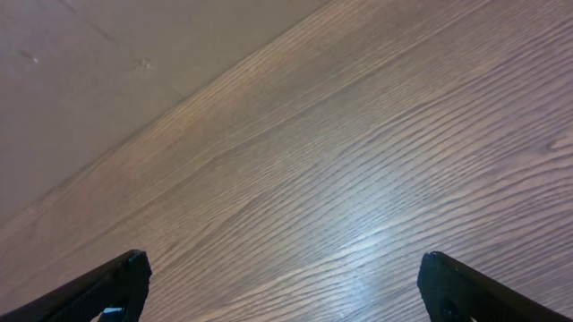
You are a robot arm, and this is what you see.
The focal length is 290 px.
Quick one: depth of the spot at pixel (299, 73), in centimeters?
~48.5 cm
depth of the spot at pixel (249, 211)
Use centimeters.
~44.2 cm
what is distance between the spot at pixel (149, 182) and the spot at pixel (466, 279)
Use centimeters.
~55.2 cm
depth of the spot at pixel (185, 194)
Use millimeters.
~498 mm
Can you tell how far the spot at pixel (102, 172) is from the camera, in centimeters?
~59.7 cm
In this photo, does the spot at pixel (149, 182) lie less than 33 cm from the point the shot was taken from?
Nope
